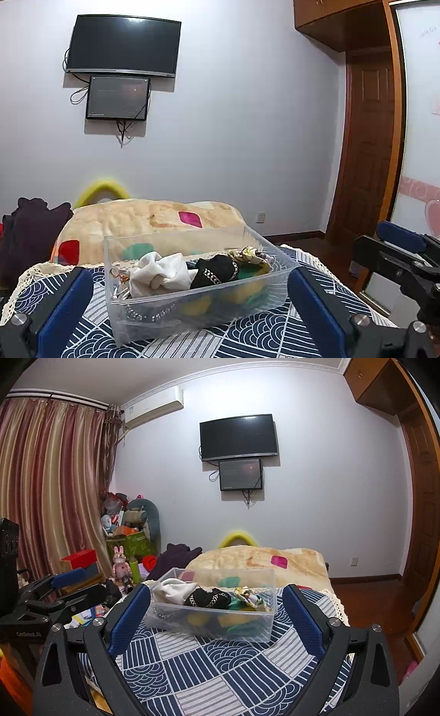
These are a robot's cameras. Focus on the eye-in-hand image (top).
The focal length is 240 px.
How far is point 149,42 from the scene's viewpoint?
134.3 centimetres

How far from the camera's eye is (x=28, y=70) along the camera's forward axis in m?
1.077

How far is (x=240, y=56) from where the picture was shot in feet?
5.542

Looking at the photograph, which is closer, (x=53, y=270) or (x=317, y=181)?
(x=53, y=270)

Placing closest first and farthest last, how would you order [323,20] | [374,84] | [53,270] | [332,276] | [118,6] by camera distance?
[53,270], [332,276], [118,6], [323,20], [374,84]

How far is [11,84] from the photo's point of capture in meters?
1.042

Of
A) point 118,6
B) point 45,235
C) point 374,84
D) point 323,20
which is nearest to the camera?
point 45,235

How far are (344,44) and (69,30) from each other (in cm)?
240.1

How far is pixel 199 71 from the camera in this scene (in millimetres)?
1586

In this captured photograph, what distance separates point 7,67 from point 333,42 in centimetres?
279.4

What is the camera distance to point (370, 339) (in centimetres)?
5.0

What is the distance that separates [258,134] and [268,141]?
111mm

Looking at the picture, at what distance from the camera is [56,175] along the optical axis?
4.302ft

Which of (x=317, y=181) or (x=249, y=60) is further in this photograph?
(x=317, y=181)

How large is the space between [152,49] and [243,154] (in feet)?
3.346

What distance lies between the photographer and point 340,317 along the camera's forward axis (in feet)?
0.218

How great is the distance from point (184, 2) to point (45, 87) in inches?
45.72

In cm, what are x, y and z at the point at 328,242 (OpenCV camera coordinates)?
(116.0, 63.9, 227.8)

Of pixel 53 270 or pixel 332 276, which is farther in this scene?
pixel 332 276

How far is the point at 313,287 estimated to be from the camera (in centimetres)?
8.6

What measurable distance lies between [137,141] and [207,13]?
113.6 cm

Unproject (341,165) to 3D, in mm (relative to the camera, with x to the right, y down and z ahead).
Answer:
(1253, -160, 2234)

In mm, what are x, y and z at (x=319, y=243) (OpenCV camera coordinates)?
(1046, 637, 2256)
